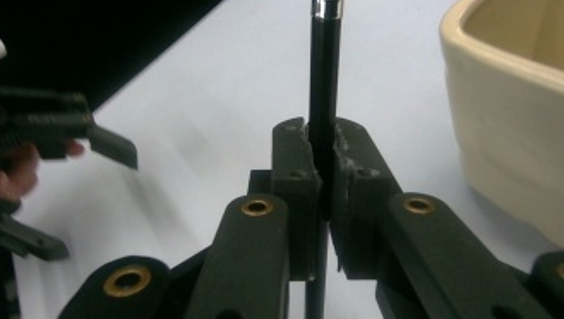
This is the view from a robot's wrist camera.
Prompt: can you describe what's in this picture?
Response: a black gripper is holding a thin black stick-like object with a shiny silver part over a pale surface, with a cream container on the right and part of another dark gripper and some fingers on the left.

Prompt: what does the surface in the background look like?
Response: it's a plain, smooth white or pale grey surface, with a dark area past its edge.

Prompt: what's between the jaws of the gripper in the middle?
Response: a thin black stick, maybe a pen

Prompt: what depth is the pen seen at 326,59 at
Response: 9.1 cm

